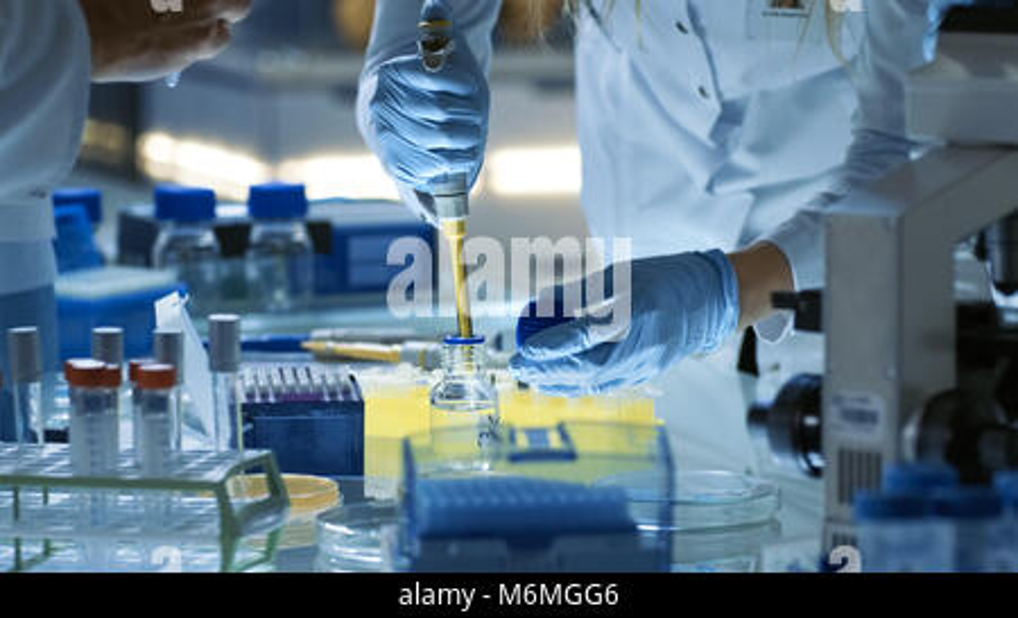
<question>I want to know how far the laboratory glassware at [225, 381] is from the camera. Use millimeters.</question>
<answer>~1173 mm</answer>
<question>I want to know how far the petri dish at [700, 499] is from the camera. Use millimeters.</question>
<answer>~1168 mm</answer>
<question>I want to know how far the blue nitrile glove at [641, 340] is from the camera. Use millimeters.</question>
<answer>~1288 mm</answer>
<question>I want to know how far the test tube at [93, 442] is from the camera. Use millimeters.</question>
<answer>~1087 mm</answer>
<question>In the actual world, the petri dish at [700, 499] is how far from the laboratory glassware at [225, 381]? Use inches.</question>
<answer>~10 in</answer>
